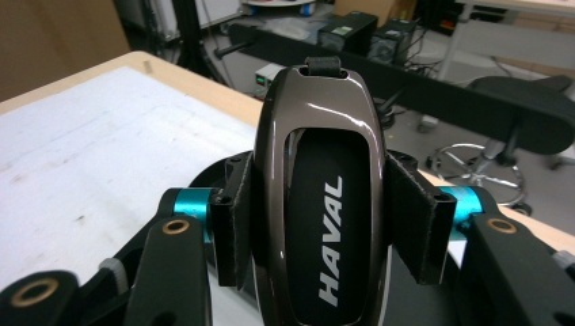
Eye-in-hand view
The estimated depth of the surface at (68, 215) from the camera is 339 mm.
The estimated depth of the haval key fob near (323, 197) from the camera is 90 mm.
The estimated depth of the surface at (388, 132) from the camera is 1562 mm.
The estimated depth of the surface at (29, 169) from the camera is 392 mm.
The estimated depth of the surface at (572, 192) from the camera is 1216 mm.
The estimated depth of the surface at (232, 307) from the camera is 268 mm.
